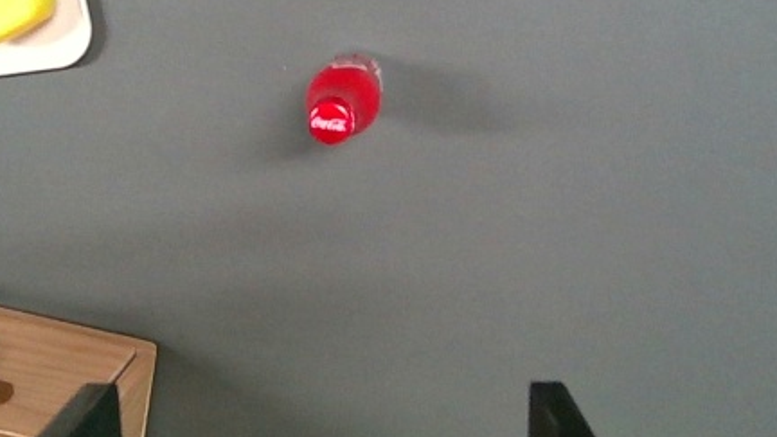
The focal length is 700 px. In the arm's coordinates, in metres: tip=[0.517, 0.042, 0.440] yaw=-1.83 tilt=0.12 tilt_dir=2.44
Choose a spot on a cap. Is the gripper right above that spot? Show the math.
Cap: pixel (330, 114)
Spot straight below the gripper: (376, 107)
Gap right in the picture ≈ -0.025 m
Gap up in the picture ≈ 0.012 m
Picture right, in the arm's axes = (cos(yaw), sin(yaw)) = (cos(-1.83), sin(-1.83)) = (-0.256, -0.967)
Picture up, in the arm's axes = (-sin(yaw), cos(yaw)) = (0.967, -0.256)
Move = gap right × picture right + gap up × picture up = -0.025 × (-0.256, -0.967) + 0.012 × (0.967, -0.256) = (0.018, 0.021) m
Goal = tip + move = (0.517, 0.042) + (0.018, 0.021) = (0.535, 0.063) m
Distance to move = √(0.018² + 0.021²) = 0.028 m
Lined up (within 0.02 m)? 0.028 ≥ 0.02, so no
